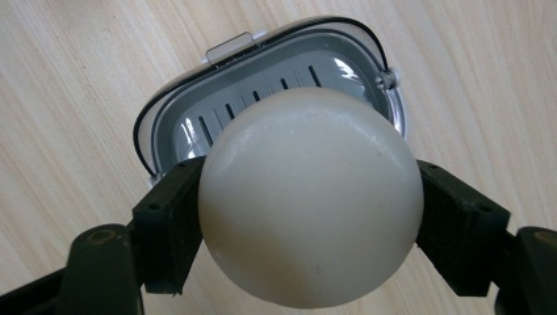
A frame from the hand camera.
From the lens, the smooth white ball is about 3 inches away.
